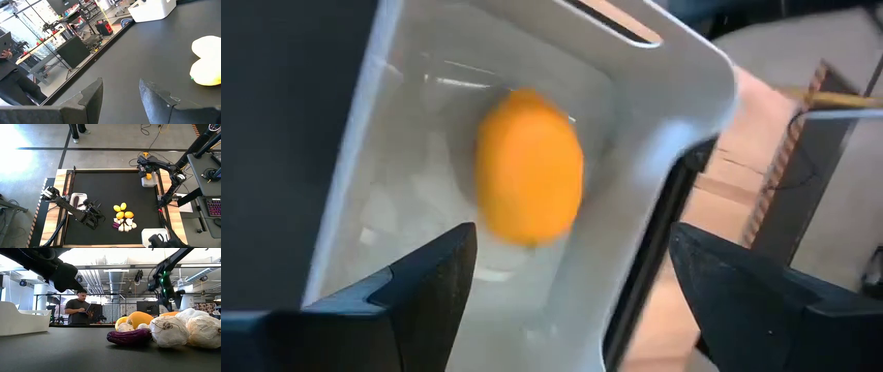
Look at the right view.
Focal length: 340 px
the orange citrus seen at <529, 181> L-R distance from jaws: left 2.2 cm
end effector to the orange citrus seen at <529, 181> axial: 6.5 cm
